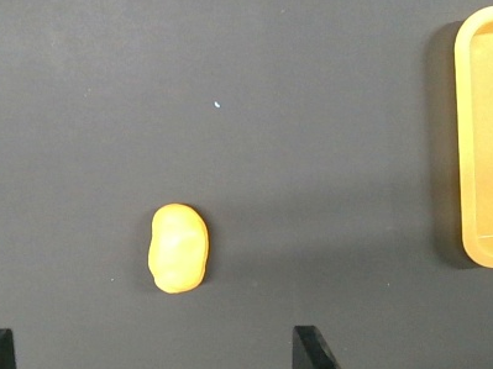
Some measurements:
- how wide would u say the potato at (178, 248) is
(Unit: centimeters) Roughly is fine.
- 6 centimeters.
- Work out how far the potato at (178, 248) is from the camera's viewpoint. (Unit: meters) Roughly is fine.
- 0.48 meters.
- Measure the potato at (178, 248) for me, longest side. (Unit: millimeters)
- 94 millimeters.
